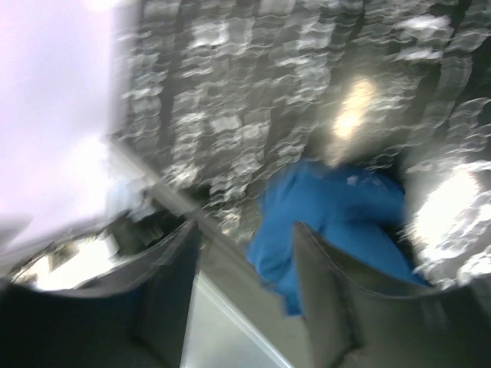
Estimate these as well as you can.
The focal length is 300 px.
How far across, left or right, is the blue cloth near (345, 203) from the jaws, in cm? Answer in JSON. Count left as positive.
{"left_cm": -11.5}
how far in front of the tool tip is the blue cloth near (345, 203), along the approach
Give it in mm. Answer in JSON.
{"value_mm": 129}
